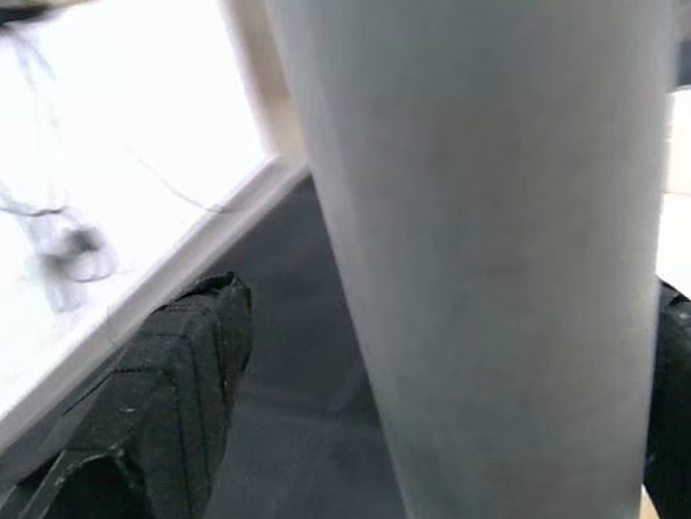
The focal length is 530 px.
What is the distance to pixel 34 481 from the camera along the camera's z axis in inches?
2.37

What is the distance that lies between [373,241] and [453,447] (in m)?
0.03

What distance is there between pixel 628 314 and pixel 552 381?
1.2cm

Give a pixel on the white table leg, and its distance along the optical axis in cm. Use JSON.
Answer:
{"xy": [476, 229], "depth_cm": 5.4}

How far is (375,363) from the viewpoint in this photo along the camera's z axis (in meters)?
0.07

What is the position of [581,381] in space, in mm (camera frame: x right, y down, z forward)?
(28, 14, 61)

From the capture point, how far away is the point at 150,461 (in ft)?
0.22

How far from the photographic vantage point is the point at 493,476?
0.07 m

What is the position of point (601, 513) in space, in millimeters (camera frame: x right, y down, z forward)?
(34, 34, 70)

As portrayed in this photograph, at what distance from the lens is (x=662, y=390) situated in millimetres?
75

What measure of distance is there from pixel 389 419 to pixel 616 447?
0.098ft

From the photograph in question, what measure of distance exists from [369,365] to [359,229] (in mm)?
22

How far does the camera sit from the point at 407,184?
5.5 cm

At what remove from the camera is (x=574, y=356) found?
6.0cm

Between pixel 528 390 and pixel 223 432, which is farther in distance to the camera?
pixel 223 432

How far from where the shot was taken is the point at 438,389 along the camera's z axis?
2.62 inches
